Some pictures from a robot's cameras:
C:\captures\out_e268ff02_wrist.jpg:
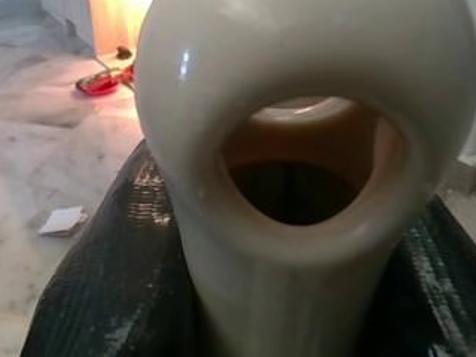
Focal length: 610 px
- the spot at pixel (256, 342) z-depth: 6.6 centimetres.
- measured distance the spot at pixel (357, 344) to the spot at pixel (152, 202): 2.9 centimetres.
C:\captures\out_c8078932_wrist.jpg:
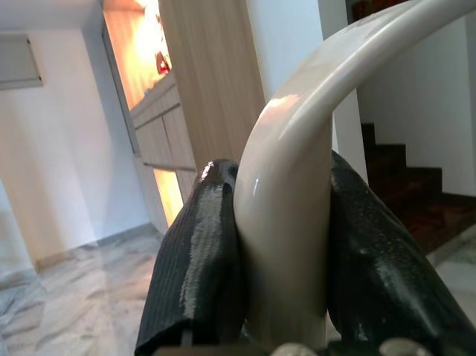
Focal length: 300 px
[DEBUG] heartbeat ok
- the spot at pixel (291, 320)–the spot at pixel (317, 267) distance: 1.4 centimetres.
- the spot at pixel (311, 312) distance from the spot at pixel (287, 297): 0.7 centimetres.
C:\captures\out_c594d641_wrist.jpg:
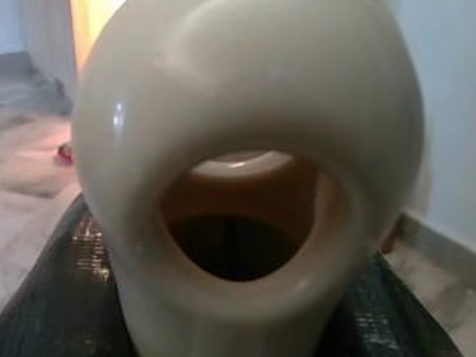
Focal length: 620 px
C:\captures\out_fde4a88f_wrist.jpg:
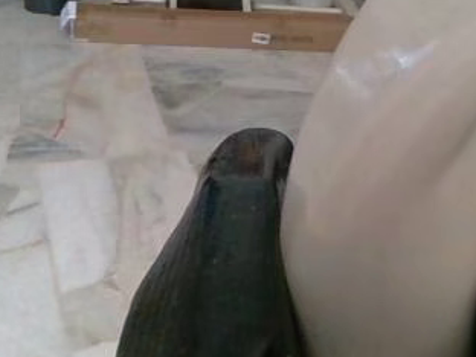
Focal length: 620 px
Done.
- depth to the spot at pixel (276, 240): 6.6 centimetres.
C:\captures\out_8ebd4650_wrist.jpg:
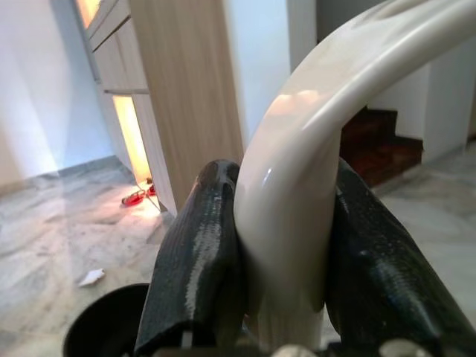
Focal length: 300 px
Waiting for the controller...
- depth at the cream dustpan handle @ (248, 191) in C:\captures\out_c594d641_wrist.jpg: 6.4 centimetres.
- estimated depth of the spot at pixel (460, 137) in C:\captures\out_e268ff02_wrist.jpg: 6.2 centimetres.
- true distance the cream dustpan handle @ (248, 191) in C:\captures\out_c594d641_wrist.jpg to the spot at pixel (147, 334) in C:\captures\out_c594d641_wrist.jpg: 1.8 centimetres.
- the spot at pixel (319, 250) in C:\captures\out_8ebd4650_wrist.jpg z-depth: 6.3 centimetres.
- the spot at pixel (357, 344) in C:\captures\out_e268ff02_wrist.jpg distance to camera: 7.4 centimetres.
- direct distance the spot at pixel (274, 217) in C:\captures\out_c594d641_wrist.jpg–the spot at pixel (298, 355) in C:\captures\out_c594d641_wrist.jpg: 1.4 centimetres.
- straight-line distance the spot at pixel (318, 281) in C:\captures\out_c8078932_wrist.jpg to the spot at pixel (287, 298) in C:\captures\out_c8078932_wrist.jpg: 0.8 centimetres.
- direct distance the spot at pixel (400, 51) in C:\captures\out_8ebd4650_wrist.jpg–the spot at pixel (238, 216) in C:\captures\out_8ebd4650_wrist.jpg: 6.2 centimetres.
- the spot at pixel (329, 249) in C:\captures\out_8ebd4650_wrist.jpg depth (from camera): 6.4 centimetres.
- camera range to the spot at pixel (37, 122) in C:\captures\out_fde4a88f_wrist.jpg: 140.5 centimetres.
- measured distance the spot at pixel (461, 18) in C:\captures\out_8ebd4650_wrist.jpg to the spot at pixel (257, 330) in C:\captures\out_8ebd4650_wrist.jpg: 8.7 centimetres.
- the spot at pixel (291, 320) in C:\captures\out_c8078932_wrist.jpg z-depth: 6.7 centimetres.
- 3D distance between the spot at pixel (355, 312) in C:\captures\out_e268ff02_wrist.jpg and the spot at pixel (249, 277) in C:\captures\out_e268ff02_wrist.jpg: 1.4 centimetres.
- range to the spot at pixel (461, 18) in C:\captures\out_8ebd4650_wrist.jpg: 7.2 centimetres.
